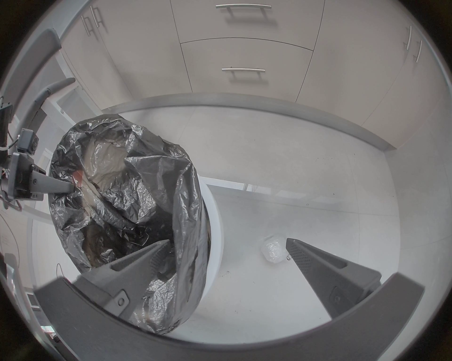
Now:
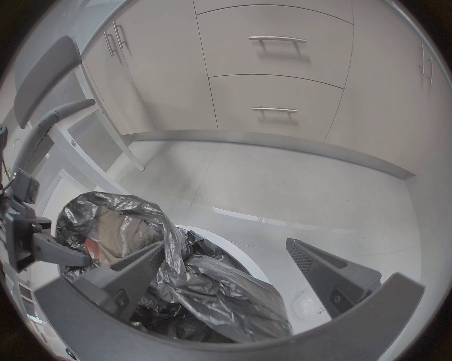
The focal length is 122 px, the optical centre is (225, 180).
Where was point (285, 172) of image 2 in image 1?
[257, 130]
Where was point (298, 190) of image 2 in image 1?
[268, 146]
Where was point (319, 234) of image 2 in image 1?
[287, 185]
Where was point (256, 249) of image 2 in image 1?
[227, 197]
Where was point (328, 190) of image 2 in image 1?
[299, 147]
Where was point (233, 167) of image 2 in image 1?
[207, 127]
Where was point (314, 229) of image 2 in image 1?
[282, 180]
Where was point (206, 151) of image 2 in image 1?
[182, 115]
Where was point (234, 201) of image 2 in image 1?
[207, 156]
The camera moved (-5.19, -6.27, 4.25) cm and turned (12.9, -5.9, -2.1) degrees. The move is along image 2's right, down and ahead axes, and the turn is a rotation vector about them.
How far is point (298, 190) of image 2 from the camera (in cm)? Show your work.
Same point in image 1: (268, 146)
Lens distortion: too large to triangulate
Estimated depth ≈ 41.7 cm
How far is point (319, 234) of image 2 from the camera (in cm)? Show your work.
Same point in image 1: (287, 185)
Lens distortion: too large to triangulate
Estimated depth ≈ 31.3 cm
